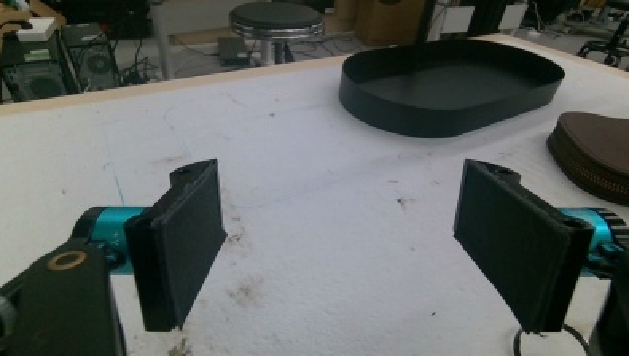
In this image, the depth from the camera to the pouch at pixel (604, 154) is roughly 26.8 centimeters.
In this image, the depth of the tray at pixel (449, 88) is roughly 42.5 centimeters.
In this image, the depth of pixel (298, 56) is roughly 229.8 centimeters.
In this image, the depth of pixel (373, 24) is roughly 248.9 centimeters.
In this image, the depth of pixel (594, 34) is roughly 317.2 centimeters.
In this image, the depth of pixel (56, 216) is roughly 21.4 centimeters.
